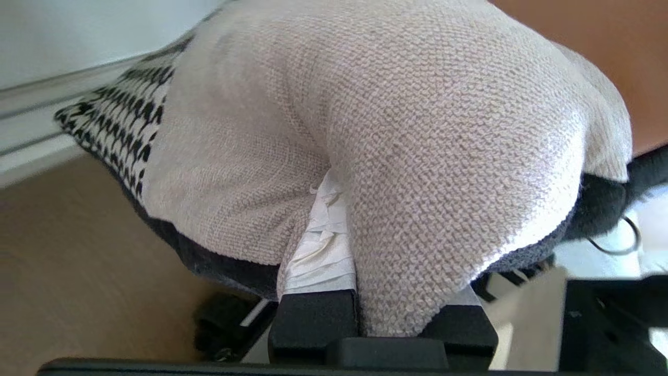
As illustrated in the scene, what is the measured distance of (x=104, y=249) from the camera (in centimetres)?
55.3

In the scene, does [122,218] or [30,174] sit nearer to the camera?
[30,174]

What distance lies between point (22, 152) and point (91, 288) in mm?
224

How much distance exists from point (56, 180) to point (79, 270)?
0.14 metres

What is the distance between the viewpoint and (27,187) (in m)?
0.49

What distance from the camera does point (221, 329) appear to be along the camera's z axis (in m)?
0.57

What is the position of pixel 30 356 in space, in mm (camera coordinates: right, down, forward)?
(-427, 228, 465)

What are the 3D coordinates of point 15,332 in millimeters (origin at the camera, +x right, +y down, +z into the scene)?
(-442, 193, 459)

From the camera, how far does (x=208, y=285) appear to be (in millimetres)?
672

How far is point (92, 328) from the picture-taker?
0.52 metres

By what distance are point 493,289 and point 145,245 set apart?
0.60 meters

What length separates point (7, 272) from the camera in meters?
0.46

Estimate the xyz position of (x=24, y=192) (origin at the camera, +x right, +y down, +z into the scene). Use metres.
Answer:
(-0.458, 0.000, 0.489)

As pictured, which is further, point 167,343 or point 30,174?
point 167,343

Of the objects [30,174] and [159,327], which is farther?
[159,327]

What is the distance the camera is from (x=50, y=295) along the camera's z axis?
0.49m

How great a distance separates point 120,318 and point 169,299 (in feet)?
0.27

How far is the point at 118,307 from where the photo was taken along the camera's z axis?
55.1 cm

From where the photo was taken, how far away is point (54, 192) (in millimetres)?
517

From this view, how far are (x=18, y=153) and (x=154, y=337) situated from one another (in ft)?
1.15

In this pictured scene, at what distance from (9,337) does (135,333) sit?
15.8cm
